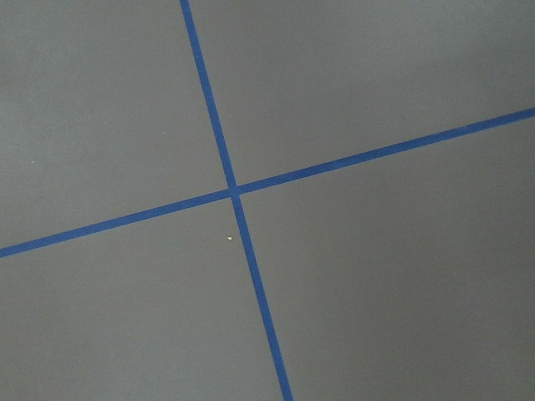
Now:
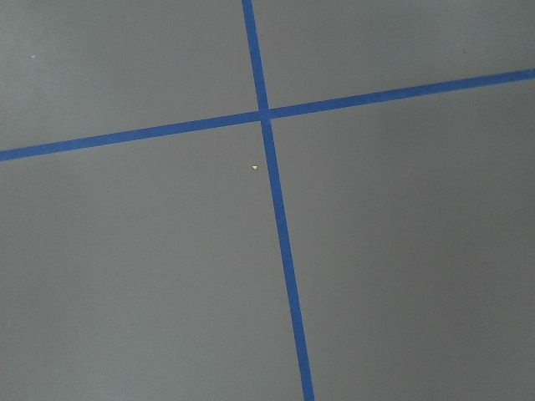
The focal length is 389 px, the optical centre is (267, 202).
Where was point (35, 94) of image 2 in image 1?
[36, 194]
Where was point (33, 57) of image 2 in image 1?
[32, 162]
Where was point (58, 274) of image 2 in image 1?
[68, 349]
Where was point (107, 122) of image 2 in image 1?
[99, 212]
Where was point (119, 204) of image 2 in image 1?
[116, 282]
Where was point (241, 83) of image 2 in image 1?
[211, 166]
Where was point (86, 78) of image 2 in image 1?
[78, 176]
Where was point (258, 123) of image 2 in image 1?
[229, 199]
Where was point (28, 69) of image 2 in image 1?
[29, 173]
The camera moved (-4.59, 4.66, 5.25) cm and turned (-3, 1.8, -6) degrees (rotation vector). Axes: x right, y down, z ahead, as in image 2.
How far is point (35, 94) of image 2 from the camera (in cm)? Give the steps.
Same point in image 1: (36, 194)
Lens distortion: small
Without the rotation = (36, 194) rotated by (3, -1.8, 6) degrees = (21, 148)
Shift in y = 148 − 94 = 54 px
Pixels from centre = 148 − 202 = -54 px
Depth = (focal length × move down − pixels from centre × move ahead) ÷ shift = (389 × 4.66 − (-54) × 5.25) ÷ 54 = (1812.74 − (-283.5)) ÷ 54 = 2096.24 ÷ 54 = 38.8 cm
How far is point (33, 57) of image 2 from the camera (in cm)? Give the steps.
Same point in image 1: (32, 162)
Lens distortion: small
Without the rotation = (32, 162) rotated by (3, -1.8, 6) degrees = (20, 115)
Shift in y = 115 − 57 = 58 px
Pixels from centre = 115 − 202 = -87 px
Depth = (focal length × move down − pixels from centre × move ahead) ÷ shift = (389 × 4.66 − (-87) × 5.25) ÷ 58 = (1812.74 − (-456.75)) ÷ 58 = 2269.49 ÷ 58 = 39.1 cm
